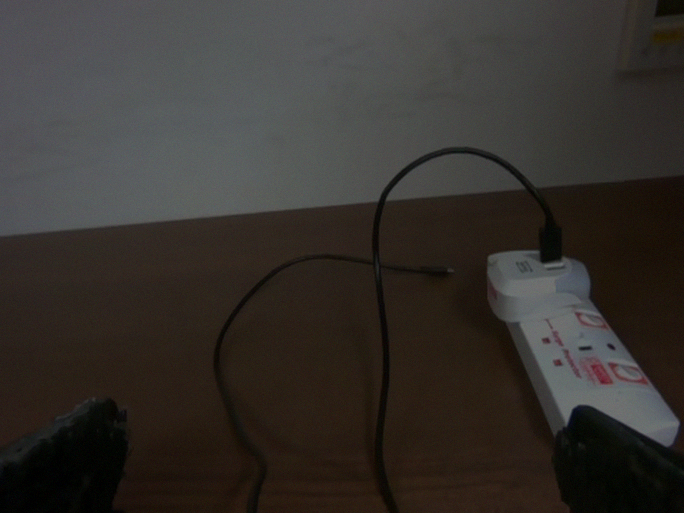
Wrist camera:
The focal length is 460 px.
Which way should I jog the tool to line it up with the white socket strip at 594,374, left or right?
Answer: Right
